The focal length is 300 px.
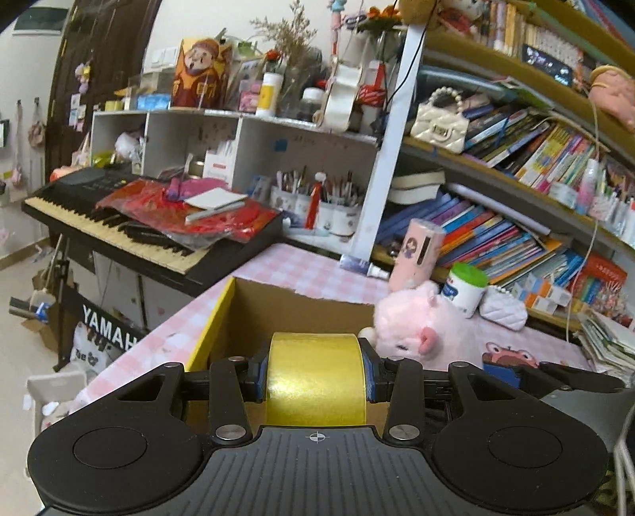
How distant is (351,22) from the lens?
1.712 feet

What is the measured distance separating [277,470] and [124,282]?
1.358 m

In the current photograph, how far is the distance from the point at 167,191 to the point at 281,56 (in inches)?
22.05

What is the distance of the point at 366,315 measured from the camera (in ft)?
1.162

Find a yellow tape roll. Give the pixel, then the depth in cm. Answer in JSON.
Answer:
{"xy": [316, 381], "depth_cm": 10.2}

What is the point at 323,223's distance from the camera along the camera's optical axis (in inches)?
36.03

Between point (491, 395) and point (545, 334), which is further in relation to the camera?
point (545, 334)

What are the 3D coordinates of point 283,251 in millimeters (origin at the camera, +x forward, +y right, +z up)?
(730, -88, 53)

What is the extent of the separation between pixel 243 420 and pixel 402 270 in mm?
610

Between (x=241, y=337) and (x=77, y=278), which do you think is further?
(x=77, y=278)

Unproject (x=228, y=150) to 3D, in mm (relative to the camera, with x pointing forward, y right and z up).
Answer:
(836, -282, 383)

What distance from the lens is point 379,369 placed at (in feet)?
0.338

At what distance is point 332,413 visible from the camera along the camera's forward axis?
3.80 inches

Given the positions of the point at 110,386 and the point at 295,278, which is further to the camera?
the point at 295,278

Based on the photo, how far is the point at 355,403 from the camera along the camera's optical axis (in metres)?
0.098

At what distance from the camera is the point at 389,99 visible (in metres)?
0.576

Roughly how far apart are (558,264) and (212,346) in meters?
0.904

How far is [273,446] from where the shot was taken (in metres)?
0.055
